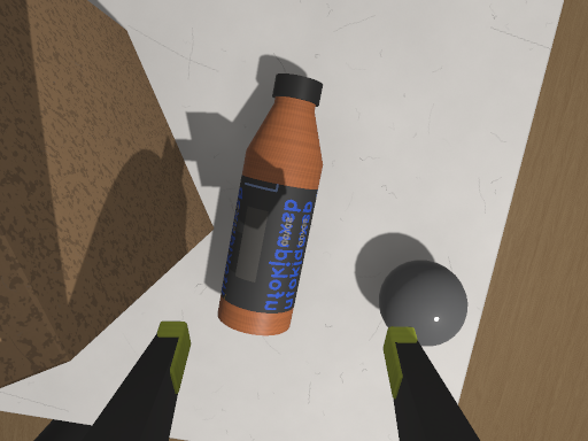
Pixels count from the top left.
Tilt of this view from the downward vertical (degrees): 9 deg
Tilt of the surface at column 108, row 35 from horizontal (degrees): 90 deg
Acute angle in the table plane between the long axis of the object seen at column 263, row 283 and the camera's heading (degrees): 12 deg
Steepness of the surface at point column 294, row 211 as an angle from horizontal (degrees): 30 deg
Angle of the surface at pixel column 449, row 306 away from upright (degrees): 66 deg
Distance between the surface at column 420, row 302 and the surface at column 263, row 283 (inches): 3.8 in
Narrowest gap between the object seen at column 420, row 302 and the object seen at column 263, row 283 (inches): 2.2 in
